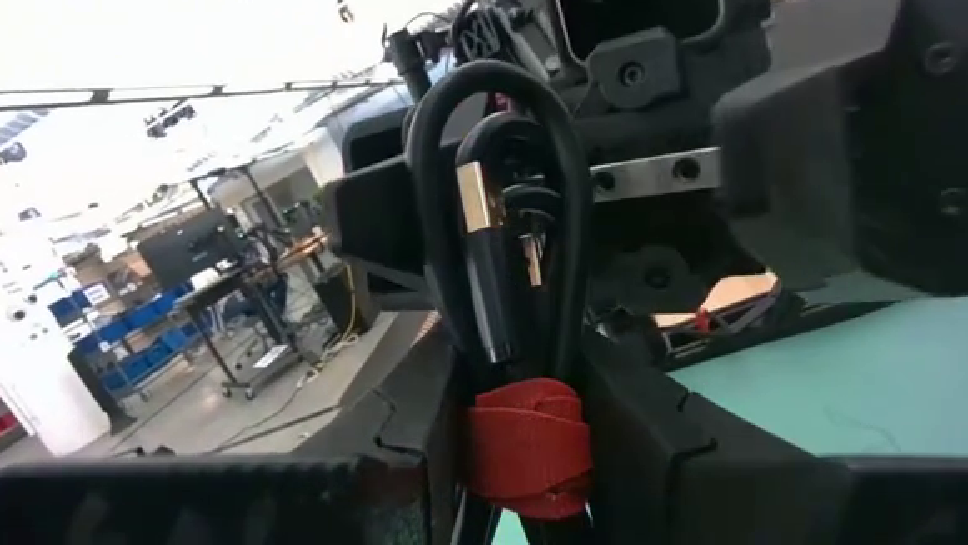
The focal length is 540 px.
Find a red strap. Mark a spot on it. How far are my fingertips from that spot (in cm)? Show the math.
Where the fingertips would meet: at (516, 345), depth ≈ 11.0 cm
Red strap: at (530, 435), depth ≈ 8.1 cm
Forward = object depth − fingertip depth = 8.1 − 11.0 = -2.9 cm
Right of the fingertips ≈ 0.0 cm
Down from the fingertips ≈ 0.9 cm
Straight-line distance = √(forward² + right² + down²) = √((-2.9)² + 0.0² + 0.9²) = 3.0 cm
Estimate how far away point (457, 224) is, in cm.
9.6
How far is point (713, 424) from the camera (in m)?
0.07
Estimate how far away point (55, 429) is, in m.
4.05
